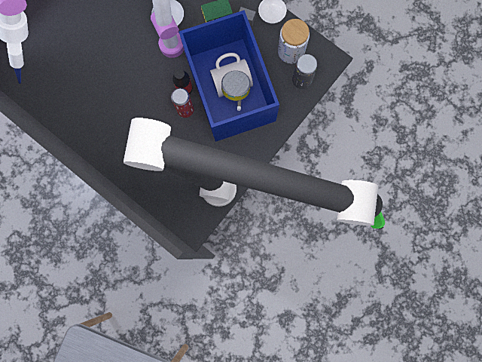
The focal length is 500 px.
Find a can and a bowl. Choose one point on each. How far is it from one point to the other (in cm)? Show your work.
Can: at (236, 85), depth: about 143.7 cm
Bowl: at (272, 10), depth: about 161.1 cm
Offset in the image plane: about 29.8 cm
Depth offset = 161.1 - 143.7 = 17.4 cm
Distance = sqrt(offset in the image plane^2 + depth offset^2) = sqrt(29.8^2 + 17.4^2) = 34.5 cm
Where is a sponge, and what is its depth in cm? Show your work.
Pixel: (216, 10)
Edge pixels: (203, 13), (229, 5)
Size in pixels = sqrt((229 - 203)^2 + (13 - 5)^2) = 27 px
Real size: about 8.7 cm
Distance = focal length * real size / size in pixels = 500 * 8.7 / 27 = 161.1 cm
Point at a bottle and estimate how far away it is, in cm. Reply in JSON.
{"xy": [182, 81], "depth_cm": 147.1}
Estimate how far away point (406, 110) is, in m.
2.428
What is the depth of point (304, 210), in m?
2.358
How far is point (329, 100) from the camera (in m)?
2.440
